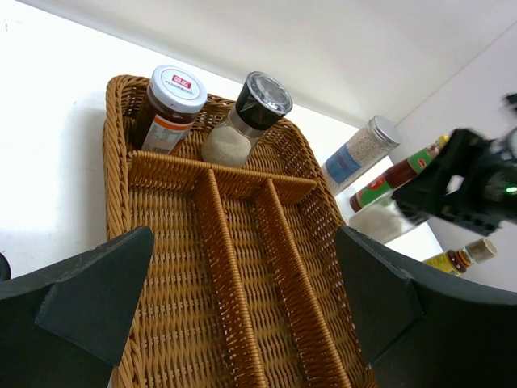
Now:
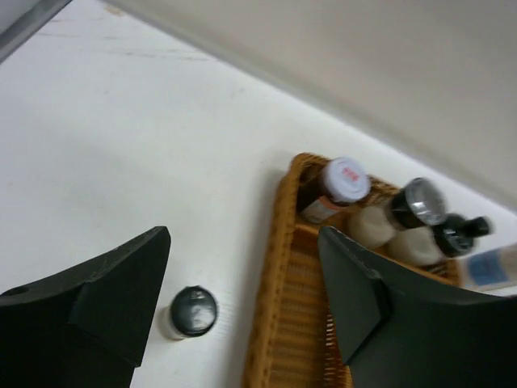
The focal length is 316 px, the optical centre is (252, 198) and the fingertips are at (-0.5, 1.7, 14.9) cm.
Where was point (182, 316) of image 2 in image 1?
out of view
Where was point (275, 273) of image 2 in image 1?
[118, 213]
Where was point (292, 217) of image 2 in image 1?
[122, 144]
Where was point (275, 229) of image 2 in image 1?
[107, 167]
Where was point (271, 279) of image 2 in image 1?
[114, 221]
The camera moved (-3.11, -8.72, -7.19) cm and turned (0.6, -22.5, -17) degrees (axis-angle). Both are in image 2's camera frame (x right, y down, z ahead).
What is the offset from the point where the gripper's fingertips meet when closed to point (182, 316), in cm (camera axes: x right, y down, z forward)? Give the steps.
Match in image 1: out of view, so can't triangulate
Depth ~ 25.9 cm
Right of the camera = (x - centre x) * depth / focal length = (182 - 252) * 25.9 / 316 = -5.7 cm
Down from the camera = (y - centre y) * depth / focal length = (316 - 198) * 25.9 / 316 = 9.7 cm
Offset = (right, down, depth) - fingertips = (-5.7, 9.7, 25.9) - (-0.5, 1.7, 14.9) = (-5.2, 8.0, 11.0) cm
Between the fingers? no
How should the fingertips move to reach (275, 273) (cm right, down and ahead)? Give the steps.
Match in image 1: (118, 213)
Lens distortion: small
Corrected for the turn = (118, 213) rotated by (-0.6, 22.5, 17) degrees = (249, 196)
Shift in y = 196 - 273 = -77 px
Pixels from centre = 196 - 198 = -2 px
Depth = (focal length * move down - pixels from centre * move ahead) / shift = (316 * (-8.72) - (-2) * (-7.19)) / (-77) = (-2755.52 - 14.38) / (-77) = -2769.9 / (-77) = 36.0 cm
Right of the camera = (x - centre x) * depth / focal length = (275 - 252) * 36.0 / 316 = 2.6 cm
Down from the camera = (y - centre y) * depth / focal length = (273 - 198) * 36.0 / 316 = 8.5 cm
Offset = (right, down, depth) - fingertips = (2.6, 8.5, 36.0) - (-0.5, 1.7, 14.9) = (3.1, 6.8, 21.1) cm
Between the fingers? no
